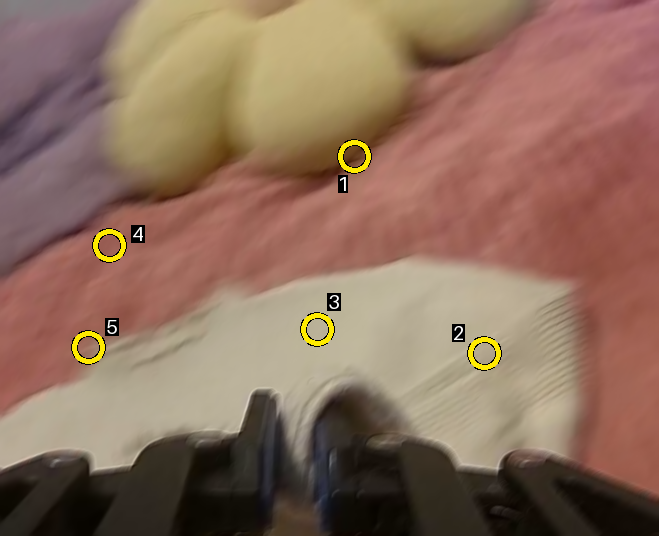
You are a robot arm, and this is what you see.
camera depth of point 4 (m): 0.605
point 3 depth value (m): 0.345
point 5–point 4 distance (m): 0.162
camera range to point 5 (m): 0.468
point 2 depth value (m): 0.275
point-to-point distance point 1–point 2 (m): 0.258
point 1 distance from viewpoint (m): 0.497
